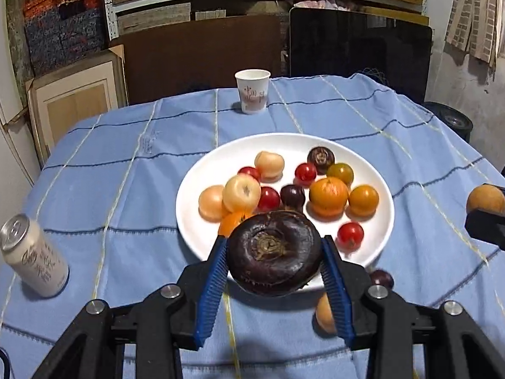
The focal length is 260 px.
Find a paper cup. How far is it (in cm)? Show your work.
Pixel: (252, 91)
Endpoints: (238, 93), (268, 87)
Size in the image = √((268 - 238)² + (93 - 87)²) = 31 px
Real size ≈ 6.2 cm
Depth = focal length × real size / size in the image = 260 × 6.2 / 31 = 52.0 cm
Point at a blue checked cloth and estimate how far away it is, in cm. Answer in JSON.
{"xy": [130, 171], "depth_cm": 38.5}
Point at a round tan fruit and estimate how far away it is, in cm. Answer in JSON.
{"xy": [487, 198], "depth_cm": 10.9}
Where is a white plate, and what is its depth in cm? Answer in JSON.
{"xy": [193, 205], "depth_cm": 30.1}
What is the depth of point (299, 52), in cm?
123.1
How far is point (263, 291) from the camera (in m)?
0.099
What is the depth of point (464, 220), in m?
0.298
